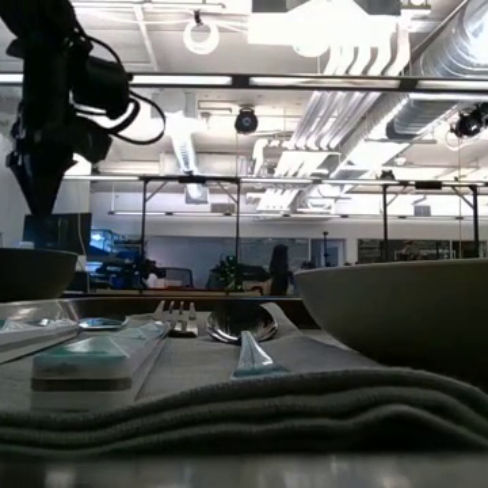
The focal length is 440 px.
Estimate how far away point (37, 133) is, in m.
0.47
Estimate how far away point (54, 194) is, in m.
0.54
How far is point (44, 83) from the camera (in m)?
0.54
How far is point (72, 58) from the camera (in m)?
0.57
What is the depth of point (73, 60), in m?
0.57
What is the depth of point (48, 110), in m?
0.54
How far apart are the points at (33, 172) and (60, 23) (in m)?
0.19
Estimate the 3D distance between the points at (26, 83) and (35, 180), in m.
0.12
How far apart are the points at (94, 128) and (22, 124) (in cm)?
8.6
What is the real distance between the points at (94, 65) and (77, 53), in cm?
2.5
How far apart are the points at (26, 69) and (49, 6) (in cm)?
8.1
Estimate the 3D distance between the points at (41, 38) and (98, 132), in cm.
13.4
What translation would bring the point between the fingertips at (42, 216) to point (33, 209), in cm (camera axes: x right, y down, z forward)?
-1.7, -0.9, 1.1
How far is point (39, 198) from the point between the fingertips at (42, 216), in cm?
3.5
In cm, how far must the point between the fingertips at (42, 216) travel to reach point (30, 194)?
3.7
